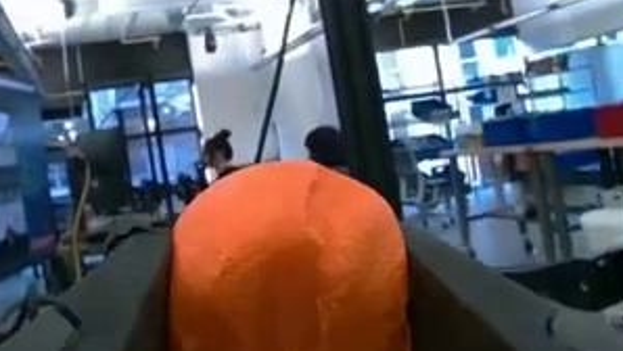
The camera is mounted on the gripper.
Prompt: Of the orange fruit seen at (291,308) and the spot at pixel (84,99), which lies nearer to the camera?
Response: the orange fruit seen at (291,308)

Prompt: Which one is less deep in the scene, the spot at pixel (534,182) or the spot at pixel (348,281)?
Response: the spot at pixel (348,281)

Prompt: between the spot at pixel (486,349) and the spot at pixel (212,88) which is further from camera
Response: the spot at pixel (212,88)

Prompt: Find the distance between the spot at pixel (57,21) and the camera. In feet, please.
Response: 15.5 feet

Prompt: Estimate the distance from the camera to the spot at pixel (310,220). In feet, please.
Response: 0.3 feet

